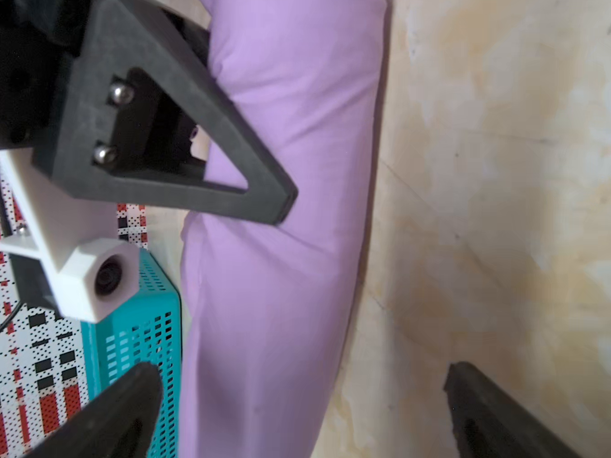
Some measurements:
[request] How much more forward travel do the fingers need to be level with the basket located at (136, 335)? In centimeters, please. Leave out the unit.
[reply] 20.7
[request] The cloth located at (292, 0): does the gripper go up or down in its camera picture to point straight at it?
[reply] up
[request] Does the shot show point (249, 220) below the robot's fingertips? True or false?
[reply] False.
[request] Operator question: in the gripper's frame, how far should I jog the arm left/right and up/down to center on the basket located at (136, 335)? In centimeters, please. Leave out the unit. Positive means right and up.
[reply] -20.0, -21.1
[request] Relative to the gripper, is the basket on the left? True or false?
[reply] True.
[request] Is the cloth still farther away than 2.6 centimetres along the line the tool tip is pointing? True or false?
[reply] True.
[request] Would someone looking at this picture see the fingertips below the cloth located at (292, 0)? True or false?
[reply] True.
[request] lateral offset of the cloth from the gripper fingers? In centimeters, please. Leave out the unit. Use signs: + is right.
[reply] -0.2
